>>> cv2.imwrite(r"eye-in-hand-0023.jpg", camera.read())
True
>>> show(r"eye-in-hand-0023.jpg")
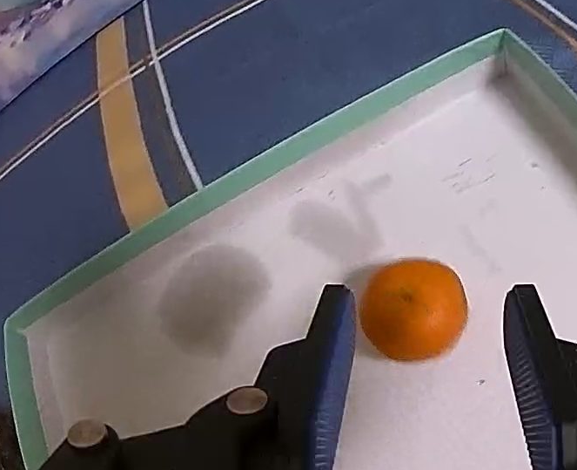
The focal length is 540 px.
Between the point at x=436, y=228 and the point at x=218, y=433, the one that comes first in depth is the point at x=218, y=433.
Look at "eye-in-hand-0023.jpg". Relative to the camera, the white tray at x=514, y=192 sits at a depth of 20.8 centimeters.
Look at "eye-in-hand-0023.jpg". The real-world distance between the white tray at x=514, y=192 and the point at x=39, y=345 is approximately 25.5 centimeters.
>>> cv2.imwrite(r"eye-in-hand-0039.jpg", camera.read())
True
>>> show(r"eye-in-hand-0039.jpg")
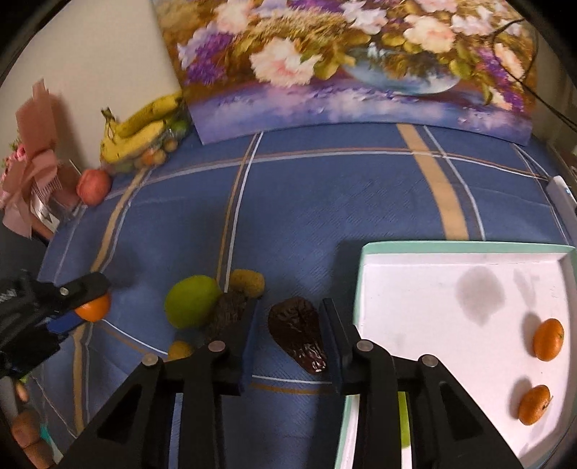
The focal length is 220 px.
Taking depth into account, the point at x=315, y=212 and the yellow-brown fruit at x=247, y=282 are 8.7 centimeters apart.
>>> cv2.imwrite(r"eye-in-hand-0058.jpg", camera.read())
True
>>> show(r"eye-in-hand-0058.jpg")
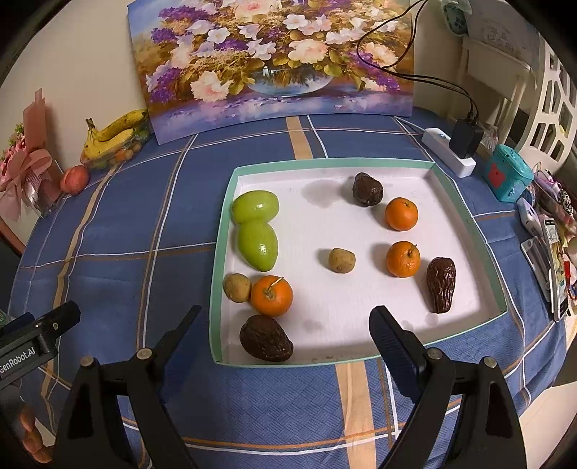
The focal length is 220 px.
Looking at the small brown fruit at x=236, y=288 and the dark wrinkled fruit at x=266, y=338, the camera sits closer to the dark wrinkled fruit.
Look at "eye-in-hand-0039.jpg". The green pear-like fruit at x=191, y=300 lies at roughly 14.9 centimeters from the camera.
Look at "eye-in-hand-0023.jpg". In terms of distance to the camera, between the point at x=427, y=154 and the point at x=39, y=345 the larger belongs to the point at x=39, y=345.
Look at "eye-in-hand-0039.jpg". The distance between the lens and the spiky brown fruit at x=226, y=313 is 14.3 centimeters.
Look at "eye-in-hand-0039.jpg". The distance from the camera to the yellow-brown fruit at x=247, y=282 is 16.1 centimeters.
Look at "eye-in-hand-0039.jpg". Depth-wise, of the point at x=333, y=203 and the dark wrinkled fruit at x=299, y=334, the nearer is the dark wrinkled fruit at x=299, y=334.
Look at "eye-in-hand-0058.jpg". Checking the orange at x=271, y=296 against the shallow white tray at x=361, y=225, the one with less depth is the orange.
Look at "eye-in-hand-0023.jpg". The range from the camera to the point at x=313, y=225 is 24.0 centimeters.
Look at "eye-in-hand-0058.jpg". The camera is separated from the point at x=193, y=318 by 9.1 centimeters.
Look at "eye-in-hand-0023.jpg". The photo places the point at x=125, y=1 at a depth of 35.9 centimeters.
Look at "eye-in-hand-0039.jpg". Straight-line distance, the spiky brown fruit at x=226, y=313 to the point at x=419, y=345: 14.0 centimeters.
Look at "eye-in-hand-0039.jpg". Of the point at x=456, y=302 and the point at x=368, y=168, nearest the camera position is the point at x=456, y=302.
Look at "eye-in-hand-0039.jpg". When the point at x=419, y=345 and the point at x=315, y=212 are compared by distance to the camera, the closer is the point at x=419, y=345.
